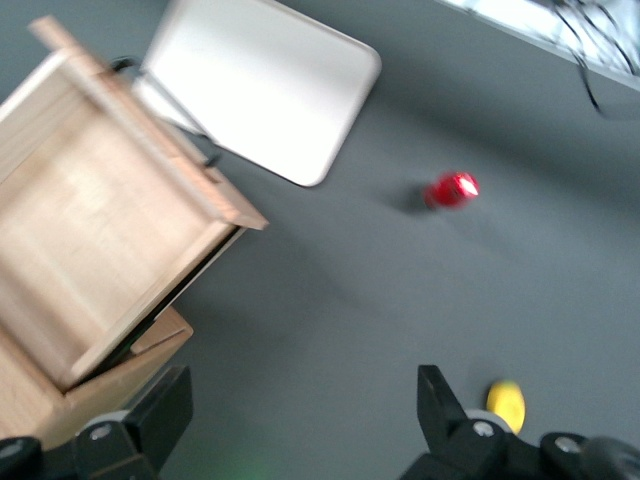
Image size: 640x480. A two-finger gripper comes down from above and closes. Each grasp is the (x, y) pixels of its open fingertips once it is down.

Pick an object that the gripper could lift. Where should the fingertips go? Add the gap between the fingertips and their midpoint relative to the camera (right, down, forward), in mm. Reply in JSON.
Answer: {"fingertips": [[445, 210], [471, 163]], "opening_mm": 75, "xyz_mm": [188, -75, 540]}

